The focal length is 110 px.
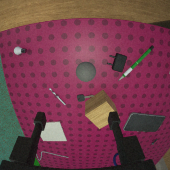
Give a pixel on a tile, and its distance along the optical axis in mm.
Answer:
(53,132), 357 mm

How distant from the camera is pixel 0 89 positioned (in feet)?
1.775

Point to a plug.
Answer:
[118,62]

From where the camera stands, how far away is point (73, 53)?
0.844ft

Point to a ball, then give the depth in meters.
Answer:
(86, 71), 0.228 meters

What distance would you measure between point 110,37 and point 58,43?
124 mm

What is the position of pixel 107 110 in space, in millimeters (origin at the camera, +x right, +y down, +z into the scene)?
(51, 58, 247)

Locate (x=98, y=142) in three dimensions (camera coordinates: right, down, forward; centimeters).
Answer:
(5.1, 21.5, 38.0)

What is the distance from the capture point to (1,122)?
20.76 inches

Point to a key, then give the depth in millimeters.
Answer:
[83, 97], 299 millimeters

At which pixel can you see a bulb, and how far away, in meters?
(20, 50), 0.236 meters

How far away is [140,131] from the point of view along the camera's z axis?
0.347m

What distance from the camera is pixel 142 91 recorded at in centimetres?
29.4

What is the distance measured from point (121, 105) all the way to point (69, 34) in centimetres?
23.6

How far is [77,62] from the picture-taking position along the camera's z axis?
0.266m

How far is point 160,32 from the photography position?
0.744 ft

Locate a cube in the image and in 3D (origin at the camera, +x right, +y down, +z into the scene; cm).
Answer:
(99,109), at (3.4, 5.4, 24.6)

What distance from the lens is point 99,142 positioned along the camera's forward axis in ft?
1.243

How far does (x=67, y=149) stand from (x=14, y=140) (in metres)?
0.518
